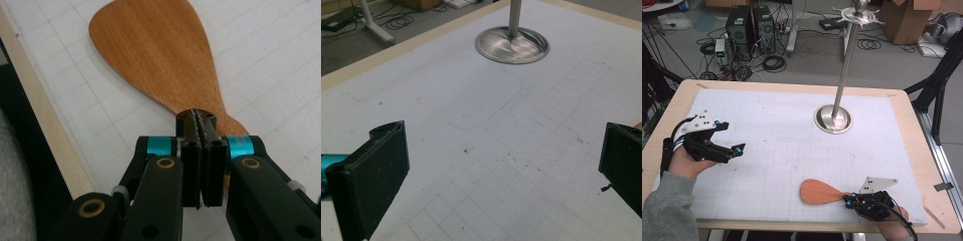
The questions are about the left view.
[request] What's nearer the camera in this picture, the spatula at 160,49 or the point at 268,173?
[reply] The point at 268,173.
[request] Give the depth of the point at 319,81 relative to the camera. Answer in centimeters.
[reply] 12.8 centimeters, roughly.
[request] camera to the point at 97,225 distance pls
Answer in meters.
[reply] I'd say 0.048 meters.
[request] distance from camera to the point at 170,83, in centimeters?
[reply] The camera is 12.4 centimeters from the point at 170,83.
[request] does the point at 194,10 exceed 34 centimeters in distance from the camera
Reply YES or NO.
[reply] NO
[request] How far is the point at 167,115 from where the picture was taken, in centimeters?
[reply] Estimated at 12.9 centimeters.
